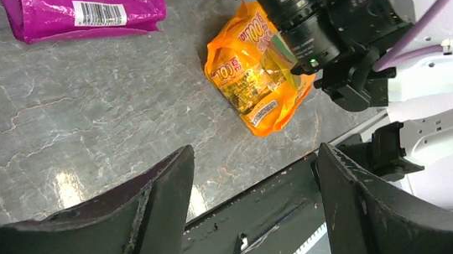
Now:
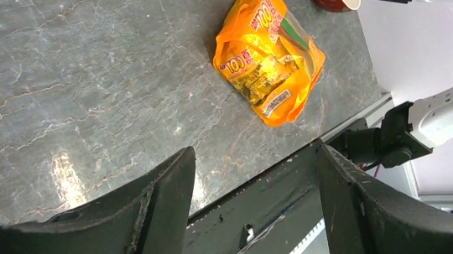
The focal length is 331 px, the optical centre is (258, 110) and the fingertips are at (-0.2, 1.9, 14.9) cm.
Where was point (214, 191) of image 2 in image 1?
[209, 200]
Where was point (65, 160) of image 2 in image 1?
[70, 167]
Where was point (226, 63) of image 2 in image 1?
[217, 70]
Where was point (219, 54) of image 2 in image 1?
[210, 61]
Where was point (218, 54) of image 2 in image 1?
[210, 61]
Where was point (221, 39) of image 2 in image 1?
[212, 47]
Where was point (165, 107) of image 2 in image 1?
[164, 120]
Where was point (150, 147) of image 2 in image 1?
[149, 157]
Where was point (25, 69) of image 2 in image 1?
[37, 84]
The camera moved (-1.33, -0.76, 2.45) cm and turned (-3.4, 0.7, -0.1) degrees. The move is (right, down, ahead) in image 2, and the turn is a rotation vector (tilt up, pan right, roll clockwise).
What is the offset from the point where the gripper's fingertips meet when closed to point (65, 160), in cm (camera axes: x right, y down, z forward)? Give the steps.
Same point in image 1: (70, 167)
Lens distortion: small
Without the rotation = (70, 167) rotated by (3.4, -0.7, 0.1) degrees = (66, 147)
Disparity in y = 147 - 160 = -13 px
Pixels from centre = 147 - 110 = 37 px
Depth = (focal length * move down - pixels from centre * move ahead) / disparity = (331 * (-0.76) - 37 * 2.45) / (-13) = (-251.56 - 90.65) / (-13) = -342.21 / (-13) = 26.3 cm
Right of the camera: about -15.6 cm
Down from the camera: about 4.1 cm
Offset = (right, down, depth) - fingertips = (-15.6, 4.1, 26.3) - (-0.2, 1.9, 14.9) = (-15.4, 2.2, 11.4) cm
Between the fingers? no
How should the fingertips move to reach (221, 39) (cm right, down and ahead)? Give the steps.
Same point in image 1: (212, 47)
Lens distortion: too large to triangulate
Estimated depth: about 37.9 cm
Right of the camera: about -4.4 cm
Down from the camera: about -8.1 cm
Offset = (right, down, depth) - fingertips = (-4.4, -8.1, 37.9) - (-0.2, 1.9, 14.9) = (-4.2, -10.0, 23.0) cm
Between the fingers? no
